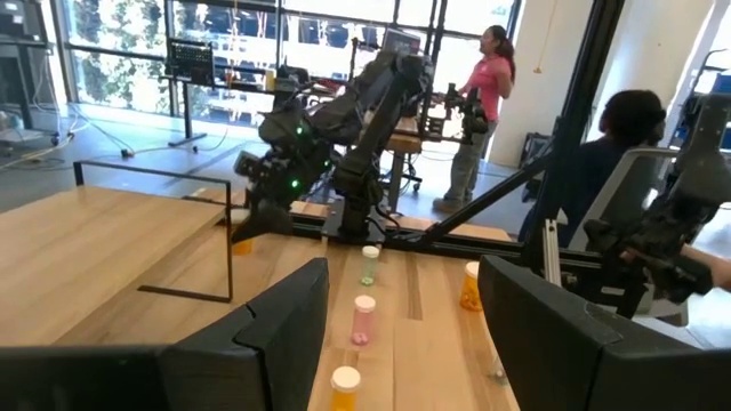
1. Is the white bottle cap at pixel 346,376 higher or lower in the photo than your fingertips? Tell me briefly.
In the photo, the white bottle cap at pixel 346,376 appears lower than the fingertips.
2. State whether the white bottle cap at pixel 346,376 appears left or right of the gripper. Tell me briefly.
Looks like left.
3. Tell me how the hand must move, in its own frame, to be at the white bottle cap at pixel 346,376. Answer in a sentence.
Move the gripper 3.2 cm to the left, 21.5 cm down and 18.0 cm forward.
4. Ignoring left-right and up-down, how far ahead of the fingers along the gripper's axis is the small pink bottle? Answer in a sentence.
The small pink bottle is 31.0 cm ahead.
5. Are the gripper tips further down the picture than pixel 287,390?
No.
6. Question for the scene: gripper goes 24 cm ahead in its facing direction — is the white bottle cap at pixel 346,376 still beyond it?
no
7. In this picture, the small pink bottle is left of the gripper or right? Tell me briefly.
The small pink bottle? left.
